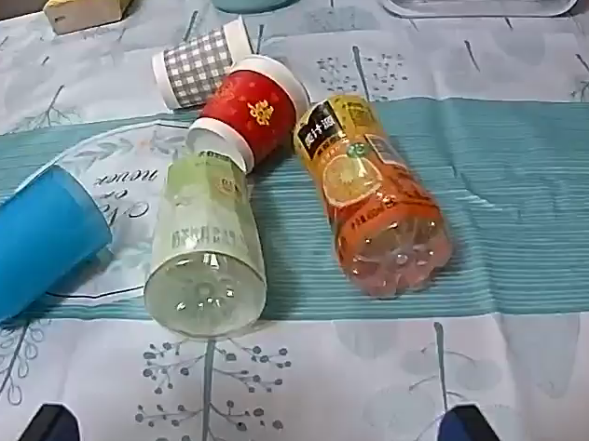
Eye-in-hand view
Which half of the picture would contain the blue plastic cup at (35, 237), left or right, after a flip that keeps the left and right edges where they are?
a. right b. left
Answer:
b.
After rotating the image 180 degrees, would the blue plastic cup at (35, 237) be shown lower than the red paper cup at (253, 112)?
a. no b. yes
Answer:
a.
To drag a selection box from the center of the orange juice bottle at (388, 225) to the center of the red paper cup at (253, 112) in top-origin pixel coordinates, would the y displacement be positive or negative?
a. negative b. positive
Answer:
a.
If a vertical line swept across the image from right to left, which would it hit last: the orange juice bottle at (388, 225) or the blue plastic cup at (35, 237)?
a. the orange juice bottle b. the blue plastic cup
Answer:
b.
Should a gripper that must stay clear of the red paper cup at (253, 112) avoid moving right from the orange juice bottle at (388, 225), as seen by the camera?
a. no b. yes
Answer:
a.
